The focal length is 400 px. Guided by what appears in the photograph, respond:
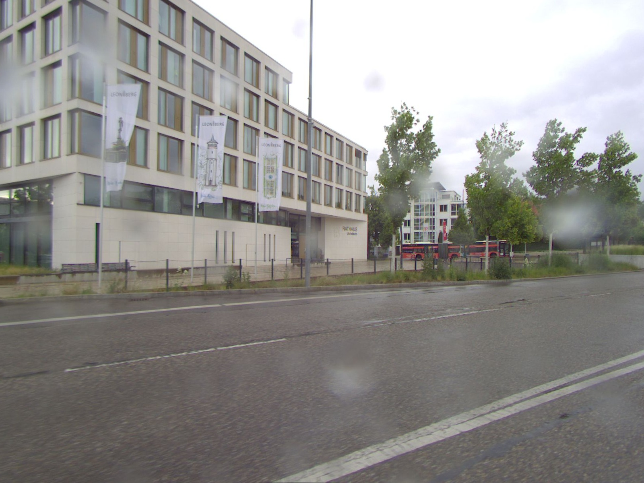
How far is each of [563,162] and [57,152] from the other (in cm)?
2846

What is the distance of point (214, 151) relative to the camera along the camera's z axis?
18.6 m

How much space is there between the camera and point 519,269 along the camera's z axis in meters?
17.8

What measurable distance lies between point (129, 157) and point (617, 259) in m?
30.6

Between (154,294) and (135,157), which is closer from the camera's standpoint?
(154,294)

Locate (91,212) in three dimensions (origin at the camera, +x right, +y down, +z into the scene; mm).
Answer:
(-14448, -1751, 24064)

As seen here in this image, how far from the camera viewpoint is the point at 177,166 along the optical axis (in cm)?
3067

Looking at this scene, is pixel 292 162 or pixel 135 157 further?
pixel 292 162

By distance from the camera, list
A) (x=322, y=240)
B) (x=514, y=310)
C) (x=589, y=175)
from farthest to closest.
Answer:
(x=322, y=240)
(x=589, y=175)
(x=514, y=310)

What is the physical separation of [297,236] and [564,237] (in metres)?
51.1

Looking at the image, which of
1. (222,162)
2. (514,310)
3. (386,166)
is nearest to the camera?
(514,310)

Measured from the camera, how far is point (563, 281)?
14.9m

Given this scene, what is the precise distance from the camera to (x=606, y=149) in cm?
2356

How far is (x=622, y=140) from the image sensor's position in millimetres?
23404

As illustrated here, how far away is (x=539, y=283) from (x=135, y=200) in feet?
82.0

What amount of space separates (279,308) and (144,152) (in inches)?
949

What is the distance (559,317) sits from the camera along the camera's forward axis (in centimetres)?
801

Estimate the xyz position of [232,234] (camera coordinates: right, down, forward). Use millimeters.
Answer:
(-8452, -636, 36551)

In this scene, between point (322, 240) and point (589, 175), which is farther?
point (322, 240)

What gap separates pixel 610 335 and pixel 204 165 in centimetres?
1656

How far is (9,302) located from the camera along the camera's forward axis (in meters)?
8.98

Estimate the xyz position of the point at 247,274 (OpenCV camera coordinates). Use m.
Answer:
(-2.43, 1.02, 12.74)

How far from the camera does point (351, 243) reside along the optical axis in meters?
61.6
